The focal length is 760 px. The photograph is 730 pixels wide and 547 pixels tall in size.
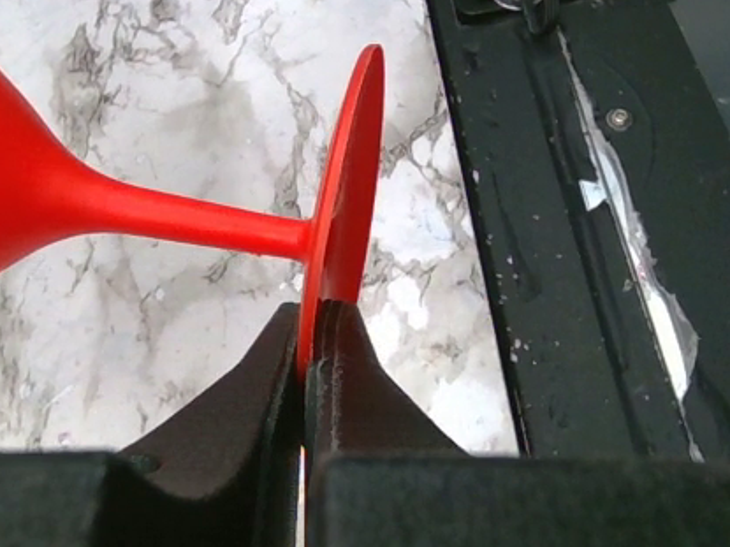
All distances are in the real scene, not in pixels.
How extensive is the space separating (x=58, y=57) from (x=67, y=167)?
346mm

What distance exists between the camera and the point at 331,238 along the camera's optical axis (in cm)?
13.2

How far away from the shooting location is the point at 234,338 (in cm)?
34.8

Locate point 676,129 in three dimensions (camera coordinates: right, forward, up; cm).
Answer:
(14.9, 36.2, 6.9)

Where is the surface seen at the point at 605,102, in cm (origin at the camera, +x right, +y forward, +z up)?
(11.9, 37.4, 8.5)

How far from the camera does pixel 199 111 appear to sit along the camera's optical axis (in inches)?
16.16

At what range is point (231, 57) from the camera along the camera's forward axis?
425mm

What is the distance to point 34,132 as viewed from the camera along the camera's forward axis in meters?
0.142

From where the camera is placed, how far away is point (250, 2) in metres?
0.442

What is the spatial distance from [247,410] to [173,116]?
349mm

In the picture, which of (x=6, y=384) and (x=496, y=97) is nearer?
(x=6, y=384)

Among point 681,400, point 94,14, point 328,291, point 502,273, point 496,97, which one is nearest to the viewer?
point 328,291

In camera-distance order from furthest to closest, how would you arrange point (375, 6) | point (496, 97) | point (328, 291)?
1. point (375, 6)
2. point (496, 97)
3. point (328, 291)

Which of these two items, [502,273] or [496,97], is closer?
[502,273]

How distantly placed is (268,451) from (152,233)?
75 millimetres

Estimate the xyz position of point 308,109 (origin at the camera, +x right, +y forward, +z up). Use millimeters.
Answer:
(-30, 401, 87)

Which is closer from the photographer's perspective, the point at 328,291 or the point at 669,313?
the point at 328,291

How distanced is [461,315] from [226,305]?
0.357 feet

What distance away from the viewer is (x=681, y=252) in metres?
0.335

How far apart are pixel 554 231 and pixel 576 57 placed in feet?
0.332

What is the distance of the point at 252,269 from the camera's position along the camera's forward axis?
363 millimetres

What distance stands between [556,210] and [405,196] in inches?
2.82

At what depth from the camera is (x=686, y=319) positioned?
32.2 centimetres
